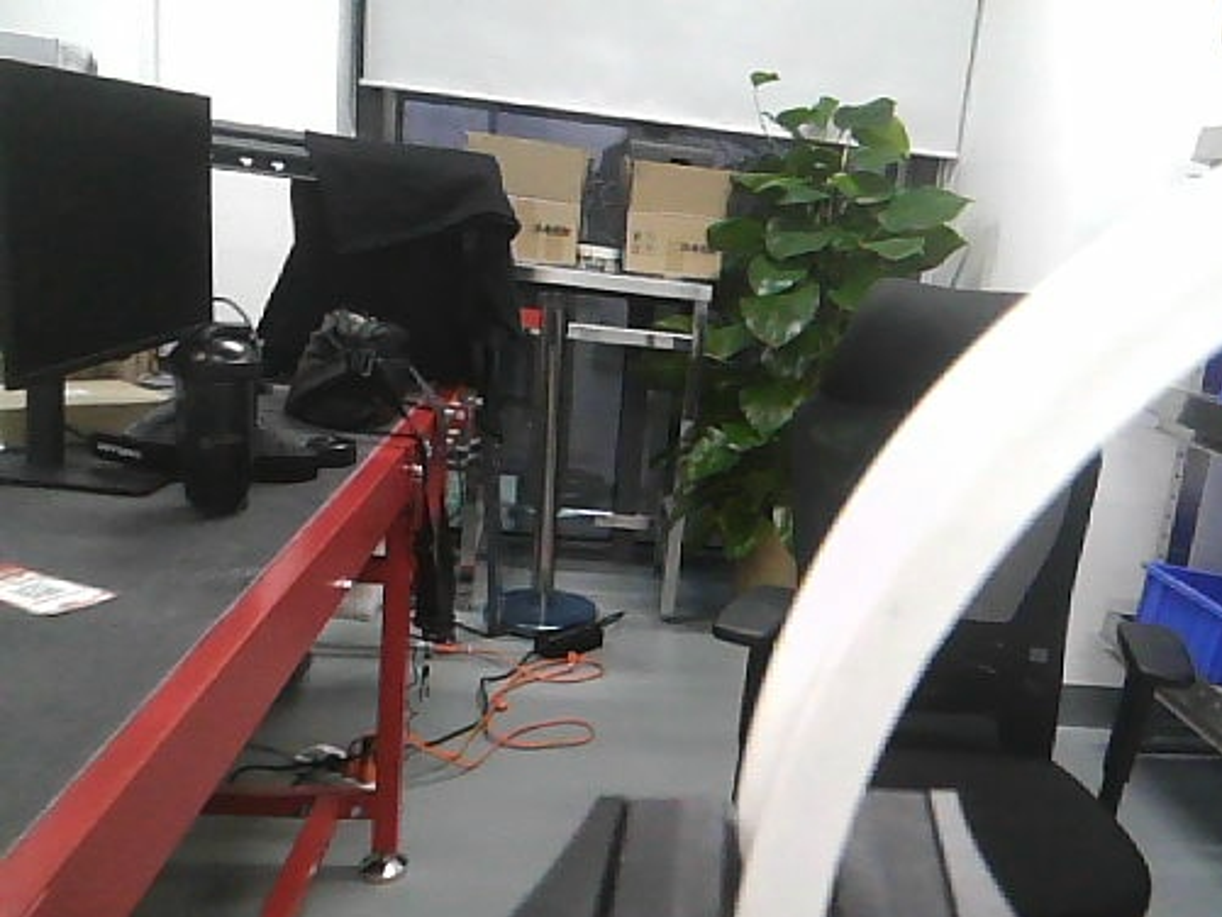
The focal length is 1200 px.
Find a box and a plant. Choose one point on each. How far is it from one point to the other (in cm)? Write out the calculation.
Box: pixel (674, 201), depth ≈ 366.9 cm
Plant: pixel (825, 220), depth ≈ 358.7 cm
Gap in the image plane ≈ 46.2 cm
Depth gap = 366.9 - 358.7 = 8.2 cm
Total distance = √(gap in the image plane² + depth gap²) = √(46.2² + 8.2²) = 46.9 cm
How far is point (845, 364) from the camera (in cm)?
203.5
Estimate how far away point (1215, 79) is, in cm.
278.6
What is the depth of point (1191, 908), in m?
2.28
